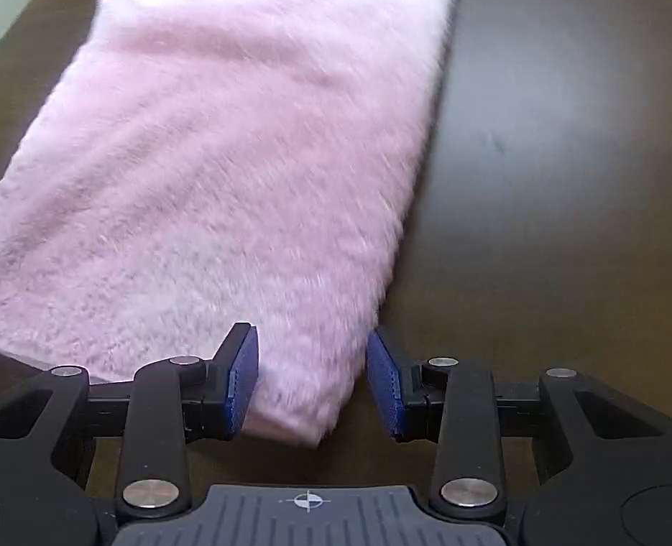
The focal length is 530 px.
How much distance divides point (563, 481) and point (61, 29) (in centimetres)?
42.6

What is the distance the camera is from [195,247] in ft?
0.69

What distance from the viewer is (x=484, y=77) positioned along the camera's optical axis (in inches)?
8.50

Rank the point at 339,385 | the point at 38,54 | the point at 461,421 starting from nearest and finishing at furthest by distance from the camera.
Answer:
the point at 461,421 → the point at 339,385 → the point at 38,54

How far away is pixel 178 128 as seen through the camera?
0.24 m

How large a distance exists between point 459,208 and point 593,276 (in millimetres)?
56

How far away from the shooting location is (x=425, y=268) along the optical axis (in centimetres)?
19.0

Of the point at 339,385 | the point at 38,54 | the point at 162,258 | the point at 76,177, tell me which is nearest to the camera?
the point at 339,385

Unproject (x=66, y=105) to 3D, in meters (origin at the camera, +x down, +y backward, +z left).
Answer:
(-0.099, -0.285, 0.164)

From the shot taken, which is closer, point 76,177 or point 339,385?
point 339,385

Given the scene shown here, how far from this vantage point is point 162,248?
0.707 feet

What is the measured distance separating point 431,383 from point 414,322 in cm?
8.1

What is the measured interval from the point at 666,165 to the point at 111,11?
350 millimetres

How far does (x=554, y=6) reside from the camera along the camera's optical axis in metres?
0.22

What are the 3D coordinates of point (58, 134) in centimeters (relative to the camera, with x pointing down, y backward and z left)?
(-7.8, -27.5, 16.1)

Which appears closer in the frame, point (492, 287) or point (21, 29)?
point (492, 287)

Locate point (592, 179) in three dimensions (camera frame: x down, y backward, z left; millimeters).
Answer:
(-33, -184, -97)

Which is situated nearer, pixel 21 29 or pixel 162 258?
pixel 162 258

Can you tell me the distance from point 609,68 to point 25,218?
0.30 metres

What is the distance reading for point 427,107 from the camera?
0.21 meters

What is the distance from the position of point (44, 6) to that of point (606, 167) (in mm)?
446

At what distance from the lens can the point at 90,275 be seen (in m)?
0.22

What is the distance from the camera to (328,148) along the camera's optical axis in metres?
0.21
